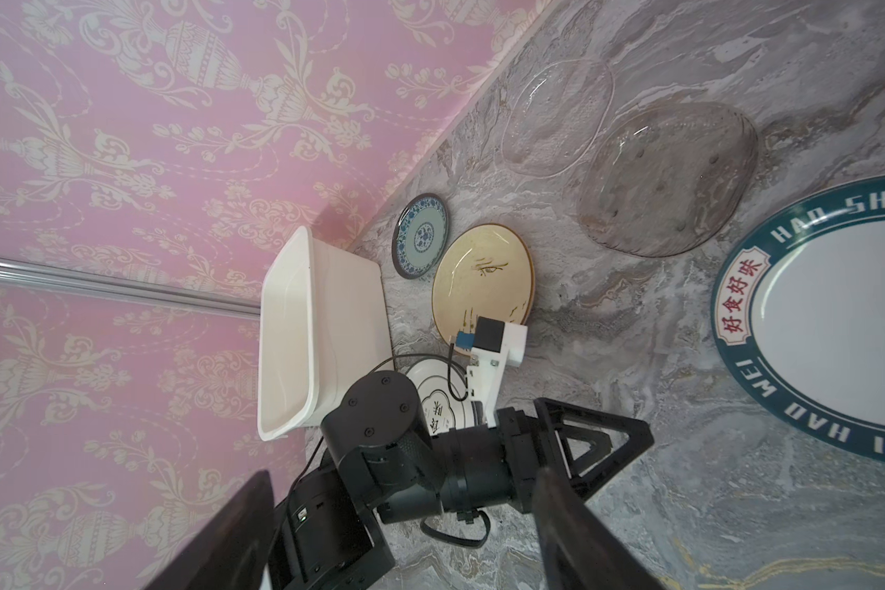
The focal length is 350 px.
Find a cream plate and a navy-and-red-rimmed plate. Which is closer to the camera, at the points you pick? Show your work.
Cream plate: at (483, 283), depth ≈ 51.8 cm
Navy-and-red-rimmed plate: at (806, 289), depth ≈ 27.4 cm
Compare the depths: 27.4 < 51.8
Closer to the camera: navy-and-red-rimmed plate
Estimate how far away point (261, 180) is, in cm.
69.7
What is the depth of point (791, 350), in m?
0.274
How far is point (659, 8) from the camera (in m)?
0.395
